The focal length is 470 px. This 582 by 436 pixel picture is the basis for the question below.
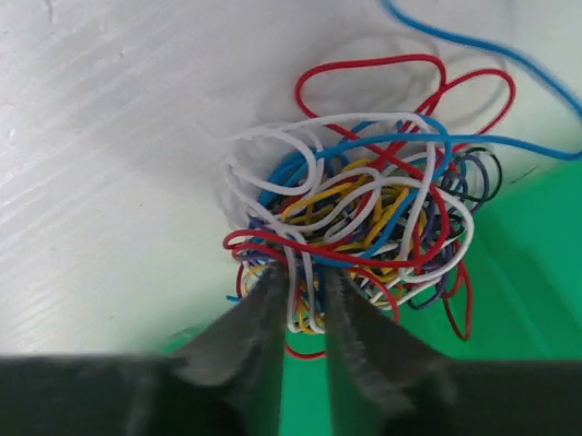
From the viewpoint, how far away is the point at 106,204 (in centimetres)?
16.6

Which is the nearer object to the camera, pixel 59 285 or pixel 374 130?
pixel 374 130

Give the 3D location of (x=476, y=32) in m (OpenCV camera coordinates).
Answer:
(0.056, -0.056, 0.139)

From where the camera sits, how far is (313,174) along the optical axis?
145mm

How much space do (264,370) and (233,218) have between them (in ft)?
0.371

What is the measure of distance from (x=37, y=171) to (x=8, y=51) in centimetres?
4.1

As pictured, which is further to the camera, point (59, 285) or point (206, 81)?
point (59, 285)

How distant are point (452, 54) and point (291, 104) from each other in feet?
0.171

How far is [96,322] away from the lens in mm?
222

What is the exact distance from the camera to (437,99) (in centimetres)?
15.0

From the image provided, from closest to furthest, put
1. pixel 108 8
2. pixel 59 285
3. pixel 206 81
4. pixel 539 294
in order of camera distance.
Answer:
pixel 108 8 → pixel 206 81 → pixel 539 294 → pixel 59 285

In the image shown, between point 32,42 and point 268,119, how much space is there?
0.067 metres

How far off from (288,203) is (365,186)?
2.5cm

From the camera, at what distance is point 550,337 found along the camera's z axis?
0.482 ft

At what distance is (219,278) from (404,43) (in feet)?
0.415

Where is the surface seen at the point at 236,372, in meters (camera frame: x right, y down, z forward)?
(-0.007, 0.021, 0.065)

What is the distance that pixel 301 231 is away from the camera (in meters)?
0.145

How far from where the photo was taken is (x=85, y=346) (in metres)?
0.236

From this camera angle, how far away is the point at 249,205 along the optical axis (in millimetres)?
156

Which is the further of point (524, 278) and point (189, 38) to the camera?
point (524, 278)

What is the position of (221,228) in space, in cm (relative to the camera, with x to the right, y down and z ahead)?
(-2.7, 0.4, 18.6)

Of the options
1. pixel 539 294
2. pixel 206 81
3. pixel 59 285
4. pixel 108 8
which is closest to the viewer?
pixel 108 8

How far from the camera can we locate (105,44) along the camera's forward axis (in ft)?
0.402
